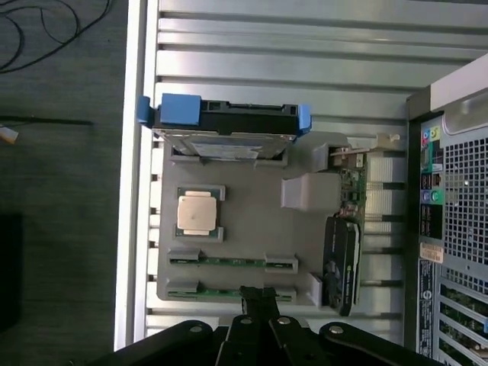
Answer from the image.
Query: Say which is nearer to the lens: the hard drive at <224, 126> or the graphics card at <343, 263>.
[A] the graphics card [B] the hard drive
Result: B
Query: At what distance from the camera does the square CPU at <197, 213> appear?
[A] 72.7cm [B] 33.8cm [C] 106.6cm [D] 49.5cm
Result: B
Query: What does the graphics card at <343, 263> measure lengthwise?
[A] 42.4cm [B] 9.1cm [C] 15.2cm [D] 25.4cm
Result: B
Query: Which is closer to the camera if you compare the PC case at <457, 229> and the ram at <219, 290>?
[A] the PC case [B] the ram
Result: A
